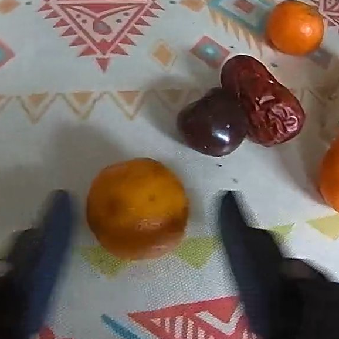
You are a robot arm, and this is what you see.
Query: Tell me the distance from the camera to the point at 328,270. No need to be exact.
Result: 0.13 meters
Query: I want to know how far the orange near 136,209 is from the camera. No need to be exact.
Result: 0.10 meters
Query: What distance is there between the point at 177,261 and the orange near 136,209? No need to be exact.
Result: 0.04 meters
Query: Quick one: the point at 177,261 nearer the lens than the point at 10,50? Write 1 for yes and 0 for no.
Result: 1
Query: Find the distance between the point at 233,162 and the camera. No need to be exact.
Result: 0.15 meters
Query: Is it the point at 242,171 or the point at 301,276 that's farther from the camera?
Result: The point at 242,171
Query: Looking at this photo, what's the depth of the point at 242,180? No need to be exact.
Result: 0.15 meters
